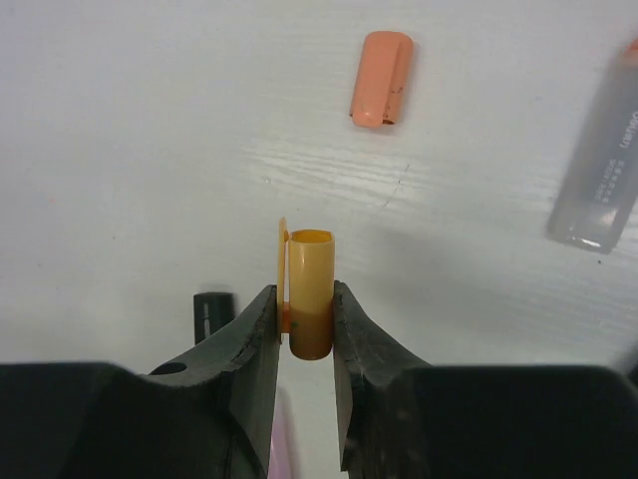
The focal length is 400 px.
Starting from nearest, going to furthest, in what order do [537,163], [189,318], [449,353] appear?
1. [537,163]
2. [449,353]
3. [189,318]

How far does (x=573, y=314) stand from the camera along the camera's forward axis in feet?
0.580

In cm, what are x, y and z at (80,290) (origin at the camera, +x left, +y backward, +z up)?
(17.1, -27.7, -3.5)

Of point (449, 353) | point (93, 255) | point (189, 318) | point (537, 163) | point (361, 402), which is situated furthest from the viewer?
point (93, 255)

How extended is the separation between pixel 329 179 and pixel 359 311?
111 millimetres

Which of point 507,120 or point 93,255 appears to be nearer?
point 507,120

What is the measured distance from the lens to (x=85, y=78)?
257mm

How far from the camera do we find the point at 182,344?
25.1cm

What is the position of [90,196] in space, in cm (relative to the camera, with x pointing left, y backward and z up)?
(15.7, -26.5, 3.1)

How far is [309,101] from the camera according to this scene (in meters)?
0.208

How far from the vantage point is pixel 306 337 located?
0.403 ft

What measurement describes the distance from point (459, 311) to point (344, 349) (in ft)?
0.393

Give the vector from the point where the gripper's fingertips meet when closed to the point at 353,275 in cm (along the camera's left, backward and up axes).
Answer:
(-2.2, -6.0, 0.1)

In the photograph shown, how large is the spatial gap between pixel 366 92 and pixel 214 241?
12.2cm

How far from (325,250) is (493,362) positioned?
0.122m

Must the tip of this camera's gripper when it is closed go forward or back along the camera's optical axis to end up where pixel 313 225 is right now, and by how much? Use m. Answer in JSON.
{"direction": "forward", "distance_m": 0.065}

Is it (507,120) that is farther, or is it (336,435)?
(336,435)

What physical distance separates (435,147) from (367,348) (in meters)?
0.134

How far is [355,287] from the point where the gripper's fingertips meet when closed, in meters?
0.066

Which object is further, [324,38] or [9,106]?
[9,106]

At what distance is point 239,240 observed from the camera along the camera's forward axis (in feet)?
0.756

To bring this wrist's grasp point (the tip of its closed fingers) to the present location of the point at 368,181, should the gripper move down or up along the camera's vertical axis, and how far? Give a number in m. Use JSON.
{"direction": "up", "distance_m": 0.050}

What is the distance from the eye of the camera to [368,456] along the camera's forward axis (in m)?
0.063

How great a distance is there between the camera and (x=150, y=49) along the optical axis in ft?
0.783

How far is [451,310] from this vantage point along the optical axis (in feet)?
0.639

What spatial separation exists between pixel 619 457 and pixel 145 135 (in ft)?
0.877

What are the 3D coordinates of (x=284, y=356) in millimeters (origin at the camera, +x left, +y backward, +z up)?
(21, -228, -66)
